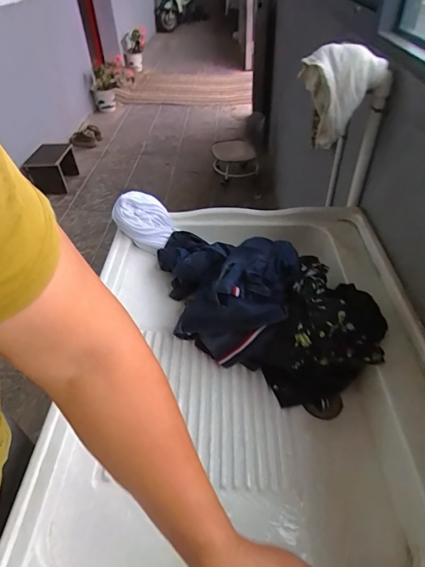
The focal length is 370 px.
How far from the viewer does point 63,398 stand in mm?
301

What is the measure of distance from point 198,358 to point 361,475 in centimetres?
29.7

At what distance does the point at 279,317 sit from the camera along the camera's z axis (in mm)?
586

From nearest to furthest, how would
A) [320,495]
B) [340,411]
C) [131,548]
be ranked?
[131,548] < [320,495] < [340,411]

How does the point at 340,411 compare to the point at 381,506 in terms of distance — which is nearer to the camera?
the point at 381,506

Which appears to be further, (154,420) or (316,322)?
(316,322)

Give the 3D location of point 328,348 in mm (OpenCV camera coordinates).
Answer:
(178, 100, 568)

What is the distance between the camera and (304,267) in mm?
609

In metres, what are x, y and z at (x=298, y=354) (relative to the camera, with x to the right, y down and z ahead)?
(0.131, 0.108, 0.565)

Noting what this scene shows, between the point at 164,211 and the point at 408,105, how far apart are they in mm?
515

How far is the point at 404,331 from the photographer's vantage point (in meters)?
0.613

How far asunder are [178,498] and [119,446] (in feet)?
0.207

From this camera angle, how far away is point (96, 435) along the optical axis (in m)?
0.303

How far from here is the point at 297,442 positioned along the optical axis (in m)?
0.558

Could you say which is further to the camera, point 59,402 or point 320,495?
point 320,495

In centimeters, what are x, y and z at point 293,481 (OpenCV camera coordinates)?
(11.3, 27.6, 51.9)

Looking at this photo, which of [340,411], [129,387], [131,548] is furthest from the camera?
[340,411]

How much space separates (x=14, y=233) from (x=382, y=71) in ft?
2.548

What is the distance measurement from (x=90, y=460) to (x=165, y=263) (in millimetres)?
386

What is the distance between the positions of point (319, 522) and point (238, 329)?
27.7 cm

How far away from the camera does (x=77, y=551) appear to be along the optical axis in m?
0.427

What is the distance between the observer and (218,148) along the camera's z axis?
8.897 feet

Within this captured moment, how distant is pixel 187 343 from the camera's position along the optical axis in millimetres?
661
